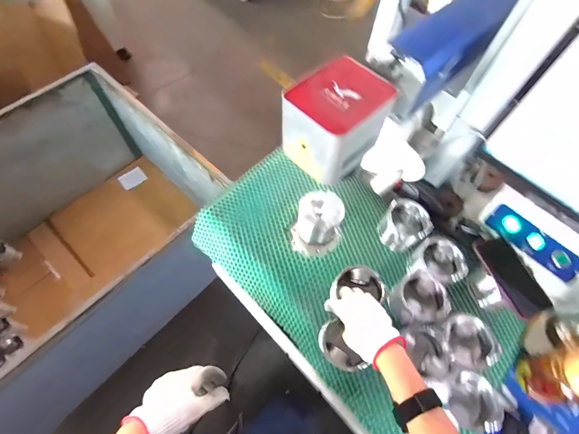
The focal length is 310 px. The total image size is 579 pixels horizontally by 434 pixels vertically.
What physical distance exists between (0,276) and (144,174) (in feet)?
2.191

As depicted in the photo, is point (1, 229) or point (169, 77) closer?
point (1, 229)

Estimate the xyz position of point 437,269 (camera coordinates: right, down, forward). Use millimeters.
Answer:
(311, 111, 657)

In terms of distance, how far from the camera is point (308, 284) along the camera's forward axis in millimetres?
679

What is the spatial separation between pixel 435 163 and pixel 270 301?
0.476 meters

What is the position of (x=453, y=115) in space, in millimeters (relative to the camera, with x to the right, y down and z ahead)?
(308, -190, 588)

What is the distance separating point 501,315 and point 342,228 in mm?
386

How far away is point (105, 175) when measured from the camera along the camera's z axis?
1.484 metres

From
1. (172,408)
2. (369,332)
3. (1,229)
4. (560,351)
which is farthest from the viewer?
(1,229)

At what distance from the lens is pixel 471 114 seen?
22.27 inches

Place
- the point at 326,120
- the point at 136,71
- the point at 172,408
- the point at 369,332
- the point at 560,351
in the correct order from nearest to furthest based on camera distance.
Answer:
the point at 326,120, the point at 172,408, the point at 369,332, the point at 560,351, the point at 136,71

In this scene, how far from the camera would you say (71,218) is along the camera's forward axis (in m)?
1.319

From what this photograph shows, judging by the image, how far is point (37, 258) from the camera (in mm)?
1265

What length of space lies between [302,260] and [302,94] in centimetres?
41.2

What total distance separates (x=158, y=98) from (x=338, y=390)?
6.745ft

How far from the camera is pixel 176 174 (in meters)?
1.174

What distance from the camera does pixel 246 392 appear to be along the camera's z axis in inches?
51.81

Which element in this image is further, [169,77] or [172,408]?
[169,77]

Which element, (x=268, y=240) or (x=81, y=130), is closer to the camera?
(x=268, y=240)

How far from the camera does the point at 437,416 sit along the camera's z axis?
383 mm

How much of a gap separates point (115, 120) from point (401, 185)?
119.8 centimetres

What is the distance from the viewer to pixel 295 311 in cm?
66.4

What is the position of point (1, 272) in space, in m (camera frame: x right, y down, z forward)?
(-1.112, 0.214, 1.204)
